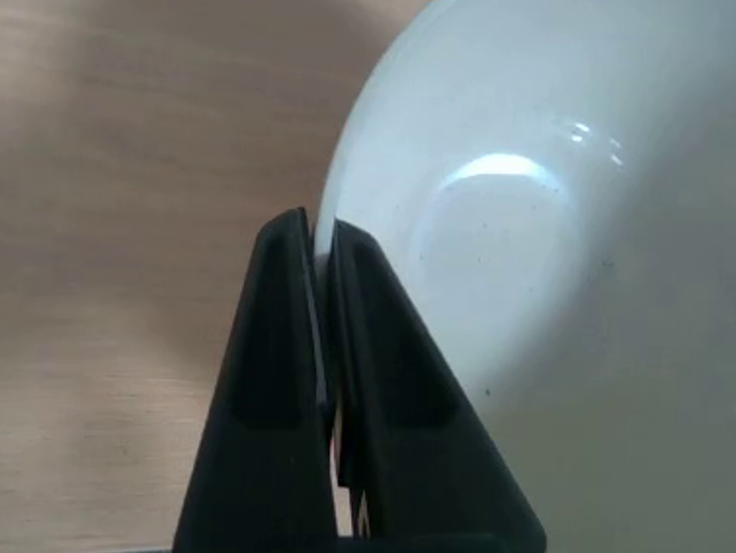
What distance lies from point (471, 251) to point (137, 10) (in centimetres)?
11.7

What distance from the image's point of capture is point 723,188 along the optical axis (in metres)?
0.175

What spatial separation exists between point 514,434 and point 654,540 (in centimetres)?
3.8

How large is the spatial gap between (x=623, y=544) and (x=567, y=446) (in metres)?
0.026

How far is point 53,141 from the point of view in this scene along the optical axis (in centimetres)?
15.6

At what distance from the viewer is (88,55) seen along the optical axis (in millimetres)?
166

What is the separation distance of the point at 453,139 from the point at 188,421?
100mm

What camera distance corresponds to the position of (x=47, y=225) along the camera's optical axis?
0.151m

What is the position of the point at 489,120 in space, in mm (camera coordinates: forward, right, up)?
(166, 29, 39)

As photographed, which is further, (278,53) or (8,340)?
(278,53)

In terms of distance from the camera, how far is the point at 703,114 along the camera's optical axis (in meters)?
0.168

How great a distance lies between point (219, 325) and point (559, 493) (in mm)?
96

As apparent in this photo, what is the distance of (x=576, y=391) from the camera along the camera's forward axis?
0.181 m

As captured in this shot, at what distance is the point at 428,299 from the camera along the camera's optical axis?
17.3 cm

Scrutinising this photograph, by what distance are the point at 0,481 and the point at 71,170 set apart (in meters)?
0.079

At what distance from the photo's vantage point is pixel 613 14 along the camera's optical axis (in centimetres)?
14.7

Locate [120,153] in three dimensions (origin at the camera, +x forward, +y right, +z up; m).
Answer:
(0.165, -0.067, 0.033)

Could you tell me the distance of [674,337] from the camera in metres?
0.181

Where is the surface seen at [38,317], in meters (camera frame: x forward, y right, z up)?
(0.146, -0.081, -0.010)
